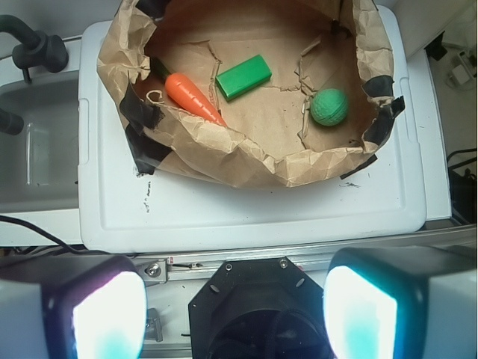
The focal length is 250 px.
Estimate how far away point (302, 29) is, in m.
0.294
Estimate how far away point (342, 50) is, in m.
0.284
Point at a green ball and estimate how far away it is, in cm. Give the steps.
Position in the image: (329, 108)
Edges: (311, 107), (348, 107)
Size in pixels = 348 - 311 = 37 px
True size ≈ 4.0 cm
Distance = focal length × true size / size in pixels = 250 × 4.0 / 37 = 27.0 cm
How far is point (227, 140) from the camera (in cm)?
18.0
